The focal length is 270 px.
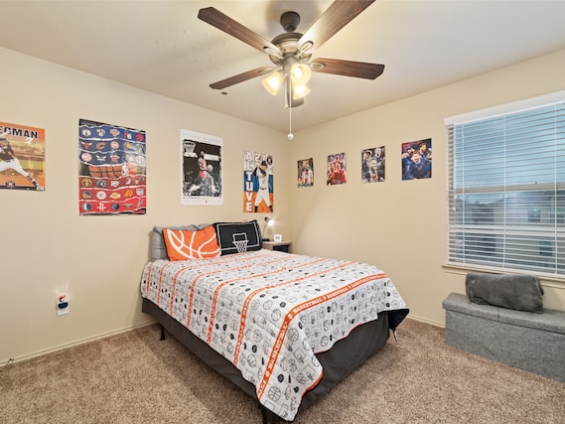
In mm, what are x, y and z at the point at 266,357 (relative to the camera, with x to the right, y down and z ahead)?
(-87, 768, 1393)

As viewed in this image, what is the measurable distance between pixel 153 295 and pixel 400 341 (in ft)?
7.80

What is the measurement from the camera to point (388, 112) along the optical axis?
3268mm

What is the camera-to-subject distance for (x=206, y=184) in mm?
3349

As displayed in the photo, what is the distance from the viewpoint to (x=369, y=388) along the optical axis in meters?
1.84

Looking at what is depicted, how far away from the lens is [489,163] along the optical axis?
268 cm

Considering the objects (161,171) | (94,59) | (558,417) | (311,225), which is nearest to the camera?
(558,417)

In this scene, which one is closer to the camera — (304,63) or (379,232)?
(304,63)

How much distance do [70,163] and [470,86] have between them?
389 cm

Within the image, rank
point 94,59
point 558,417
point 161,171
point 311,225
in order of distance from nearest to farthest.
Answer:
point 558,417
point 94,59
point 161,171
point 311,225

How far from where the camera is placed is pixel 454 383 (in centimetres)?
192

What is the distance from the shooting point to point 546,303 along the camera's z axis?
2.37m

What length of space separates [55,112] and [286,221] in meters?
3.17

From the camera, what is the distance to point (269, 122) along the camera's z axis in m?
3.91

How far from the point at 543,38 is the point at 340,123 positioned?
2.01m

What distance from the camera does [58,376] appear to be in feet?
6.18

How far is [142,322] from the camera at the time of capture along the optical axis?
2777 mm

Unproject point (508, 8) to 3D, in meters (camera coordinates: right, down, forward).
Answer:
(1.46, -1.31, 1.79)

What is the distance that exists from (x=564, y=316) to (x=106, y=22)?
402cm

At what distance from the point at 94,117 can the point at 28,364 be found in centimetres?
219

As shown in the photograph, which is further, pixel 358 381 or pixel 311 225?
pixel 311 225

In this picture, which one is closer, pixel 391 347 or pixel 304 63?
pixel 304 63

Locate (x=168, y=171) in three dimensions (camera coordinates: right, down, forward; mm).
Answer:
(-1325, -470, 2996)
